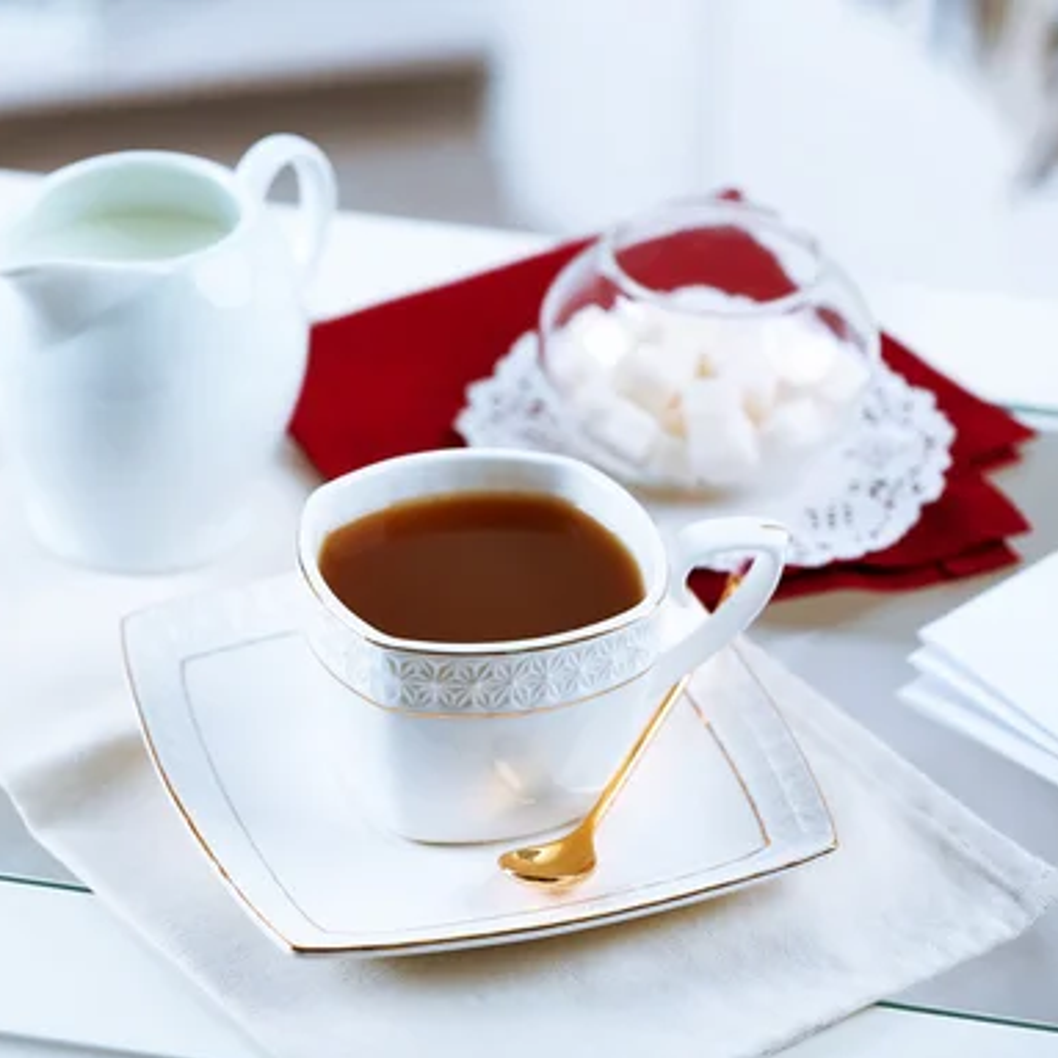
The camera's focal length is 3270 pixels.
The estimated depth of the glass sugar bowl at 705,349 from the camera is 33.6 inches.
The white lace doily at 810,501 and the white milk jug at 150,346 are 7.5 inches apart.
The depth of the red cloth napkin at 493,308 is 37.2 inches.
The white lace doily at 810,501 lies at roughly 33.9 inches from the camera.
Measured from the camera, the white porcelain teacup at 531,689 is 27.9 inches away.
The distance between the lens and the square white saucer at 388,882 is 28.8 inches.
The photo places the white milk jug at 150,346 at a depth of 31.0 inches.
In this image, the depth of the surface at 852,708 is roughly 31.7 inches.
